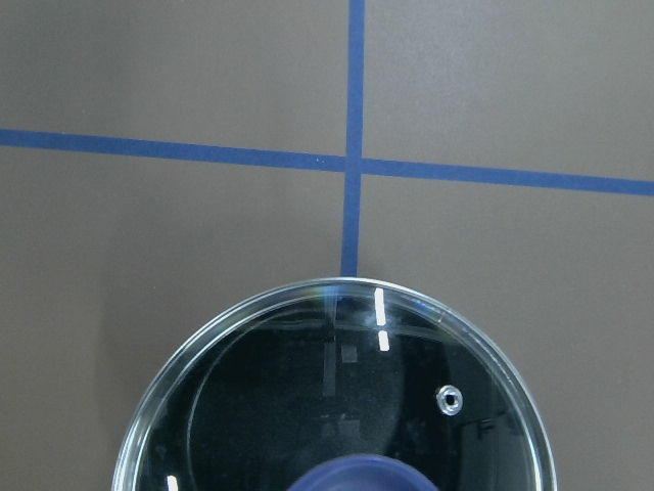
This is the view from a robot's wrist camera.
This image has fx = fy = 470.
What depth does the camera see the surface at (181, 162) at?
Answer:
Roughly 28.3 centimetres
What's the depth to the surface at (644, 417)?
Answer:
Roughly 29.5 centimetres
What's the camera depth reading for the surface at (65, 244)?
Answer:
Roughly 27.1 centimetres
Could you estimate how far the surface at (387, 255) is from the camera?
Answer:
Roughly 28.9 centimetres
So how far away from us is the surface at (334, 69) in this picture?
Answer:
Roughly 29.8 centimetres
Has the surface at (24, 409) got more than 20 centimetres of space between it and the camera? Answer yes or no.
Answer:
Yes
